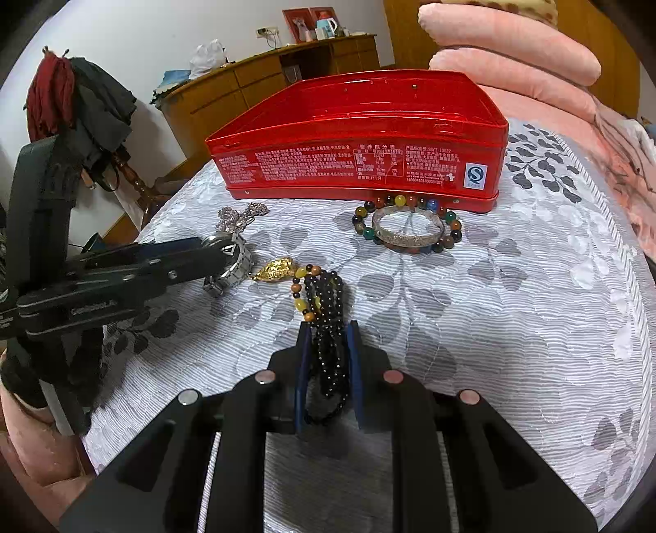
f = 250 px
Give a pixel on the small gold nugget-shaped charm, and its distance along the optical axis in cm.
column 276, row 269, 15.4 centimeters
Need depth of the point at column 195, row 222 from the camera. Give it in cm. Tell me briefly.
Roughly 23.0 centimeters.
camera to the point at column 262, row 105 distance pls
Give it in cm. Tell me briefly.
25.2 centimeters.
